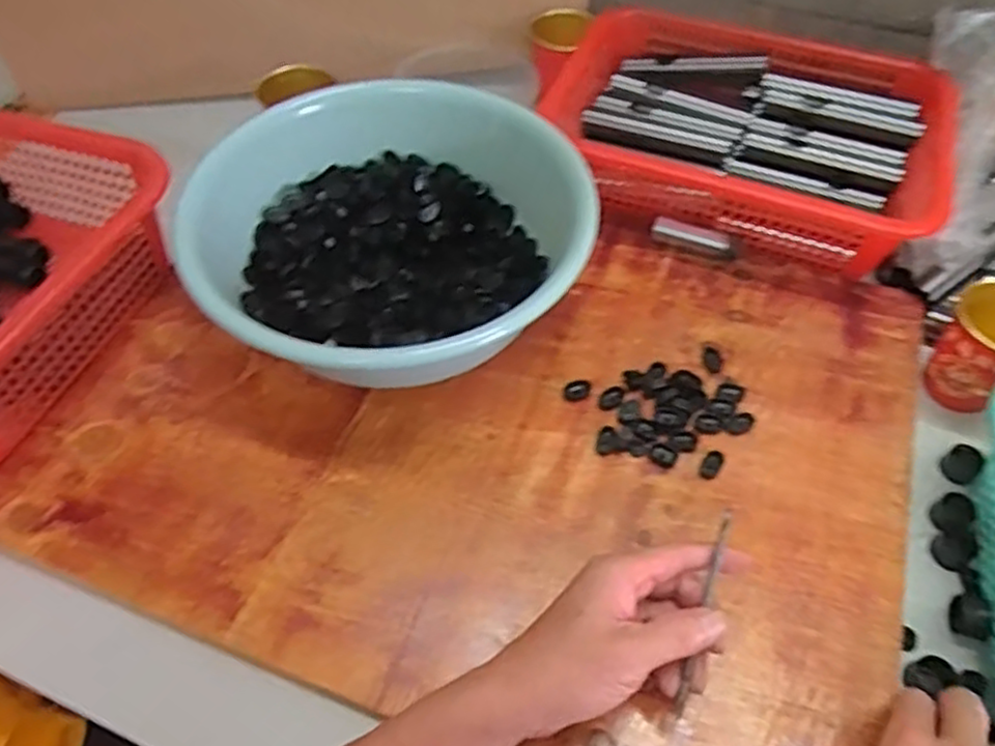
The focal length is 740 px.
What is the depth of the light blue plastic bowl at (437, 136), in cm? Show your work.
Edge pixels: (170, 231), (599, 231)
Real size ≈ 33.4 cm
Size in pixels = 599 - 170 = 429 px
Distance from the camera = focal length × real size / size in pixels = 740 × 33.4 / 429 = 57.6 cm
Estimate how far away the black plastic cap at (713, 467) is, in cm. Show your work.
Edge pixels: (718, 450), (704, 479)
Real size ≈ 2.3 cm
Size in pixels = √((718 - 704)² + (479 - 450)²) = 32 px
Distance from the camera = focal length × real size / size in pixels = 740 × 2.3 / 32 = 53.2 cm
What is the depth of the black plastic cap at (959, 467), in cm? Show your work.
Edge pixels: (974, 447), (948, 480)
Real size ≈ 3.0 cm
Size in pixels = √((974 - 948)² + (480 - 447)²) = 42 px
Distance from the camera = focal length × real size / size in pixels = 740 × 3.0 / 42 = 52.9 cm
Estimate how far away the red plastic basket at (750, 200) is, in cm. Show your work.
Edge pixels: (537, 104), (953, 184)
Real size ≈ 39.1 cm
Size in pixels = √((953 - 537)² + (184 - 104)²) = 424 px
Distance from the camera = focal length × real size / size in pixels = 740 × 39.1 / 424 = 68.2 cm
